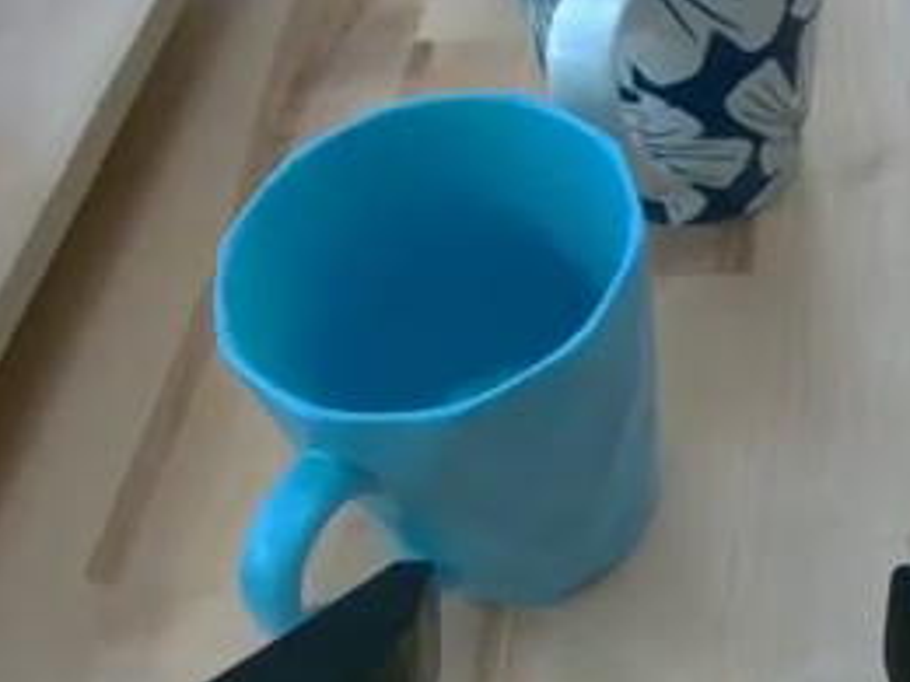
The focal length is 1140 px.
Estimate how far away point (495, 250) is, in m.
0.278
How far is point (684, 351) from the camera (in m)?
0.318
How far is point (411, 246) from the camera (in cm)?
27.2
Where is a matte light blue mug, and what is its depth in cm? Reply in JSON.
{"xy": [453, 351], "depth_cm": 30.1}
